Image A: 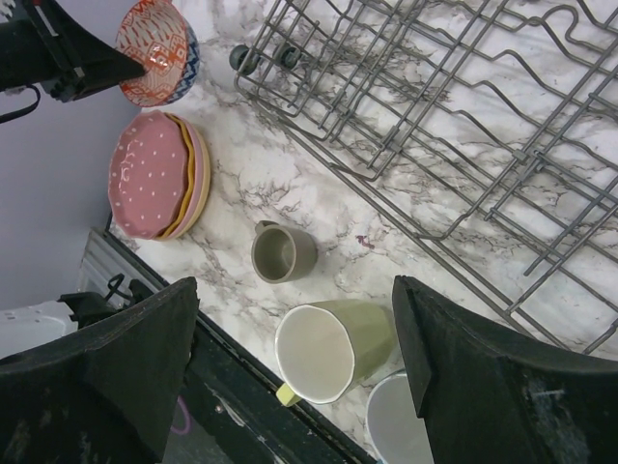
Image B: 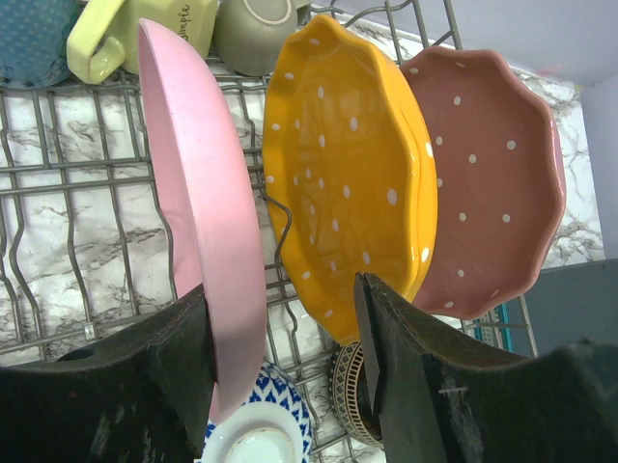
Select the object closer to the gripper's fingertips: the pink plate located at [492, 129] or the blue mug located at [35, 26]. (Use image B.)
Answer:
pink plate
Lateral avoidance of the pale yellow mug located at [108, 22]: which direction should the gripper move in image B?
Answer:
right
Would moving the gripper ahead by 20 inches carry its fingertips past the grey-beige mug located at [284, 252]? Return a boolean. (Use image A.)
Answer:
True
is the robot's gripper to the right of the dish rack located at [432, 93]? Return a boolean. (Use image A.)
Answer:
False
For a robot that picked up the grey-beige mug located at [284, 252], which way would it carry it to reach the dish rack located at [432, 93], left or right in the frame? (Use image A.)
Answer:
right
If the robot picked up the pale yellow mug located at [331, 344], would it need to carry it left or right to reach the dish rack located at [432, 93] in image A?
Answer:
right
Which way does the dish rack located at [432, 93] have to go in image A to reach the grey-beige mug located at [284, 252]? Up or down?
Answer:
down
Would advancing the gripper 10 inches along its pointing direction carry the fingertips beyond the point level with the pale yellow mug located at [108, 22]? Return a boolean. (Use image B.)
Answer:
True
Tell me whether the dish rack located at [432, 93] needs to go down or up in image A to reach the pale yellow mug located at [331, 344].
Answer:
down
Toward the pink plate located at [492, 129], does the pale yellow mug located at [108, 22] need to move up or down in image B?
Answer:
down
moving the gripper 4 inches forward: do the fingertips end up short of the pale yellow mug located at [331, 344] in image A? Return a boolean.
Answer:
False
